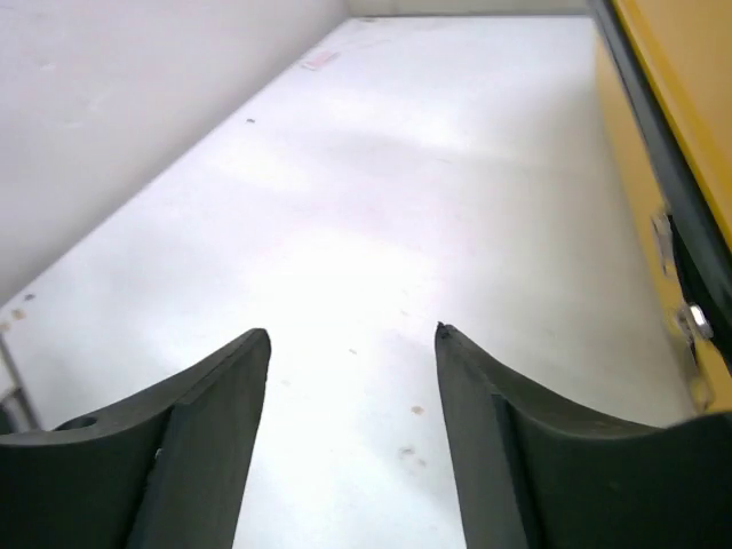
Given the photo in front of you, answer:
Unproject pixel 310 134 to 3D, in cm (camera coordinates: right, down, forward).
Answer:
(-7.1, -17.6, 55.6)

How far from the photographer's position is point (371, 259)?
0.38 m

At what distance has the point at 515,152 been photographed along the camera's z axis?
0.40 meters

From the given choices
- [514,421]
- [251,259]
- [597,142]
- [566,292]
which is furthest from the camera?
[251,259]

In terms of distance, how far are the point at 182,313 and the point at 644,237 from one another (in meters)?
0.38

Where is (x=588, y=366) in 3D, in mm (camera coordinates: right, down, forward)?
(129, 52, 264)

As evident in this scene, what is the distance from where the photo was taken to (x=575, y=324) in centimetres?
28.3

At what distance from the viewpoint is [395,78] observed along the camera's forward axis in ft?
1.86

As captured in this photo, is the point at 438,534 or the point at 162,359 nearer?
the point at 438,534

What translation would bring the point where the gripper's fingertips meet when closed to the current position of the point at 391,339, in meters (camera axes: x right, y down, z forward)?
(0.022, 0.024, 0.174)

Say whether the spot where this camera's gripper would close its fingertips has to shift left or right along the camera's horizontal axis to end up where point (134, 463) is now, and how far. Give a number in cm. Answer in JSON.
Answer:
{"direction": "left", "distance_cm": 2.9}

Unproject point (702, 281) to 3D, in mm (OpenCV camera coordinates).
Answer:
(113, 1, 150)

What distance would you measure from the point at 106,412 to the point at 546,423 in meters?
0.08

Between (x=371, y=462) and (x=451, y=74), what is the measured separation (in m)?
0.44

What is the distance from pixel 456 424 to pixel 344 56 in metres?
0.66

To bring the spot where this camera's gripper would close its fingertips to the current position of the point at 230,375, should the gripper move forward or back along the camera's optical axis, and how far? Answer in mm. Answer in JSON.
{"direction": "back", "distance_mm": 40}

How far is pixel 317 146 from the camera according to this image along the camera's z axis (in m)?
0.53

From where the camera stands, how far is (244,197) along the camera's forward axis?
51.1 centimetres

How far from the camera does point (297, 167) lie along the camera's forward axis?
0.51m

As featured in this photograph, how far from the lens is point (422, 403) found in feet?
0.94

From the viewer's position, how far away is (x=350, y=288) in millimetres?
367

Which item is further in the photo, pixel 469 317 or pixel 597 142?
pixel 597 142

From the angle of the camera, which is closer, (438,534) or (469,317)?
(438,534)

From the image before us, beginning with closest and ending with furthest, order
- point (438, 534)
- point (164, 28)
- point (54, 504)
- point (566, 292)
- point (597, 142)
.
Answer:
point (54, 504), point (438, 534), point (566, 292), point (597, 142), point (164, 28)

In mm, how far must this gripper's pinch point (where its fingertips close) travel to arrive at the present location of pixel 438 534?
152

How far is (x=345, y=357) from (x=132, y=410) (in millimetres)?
249

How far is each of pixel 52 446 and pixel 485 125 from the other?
1.479 feet
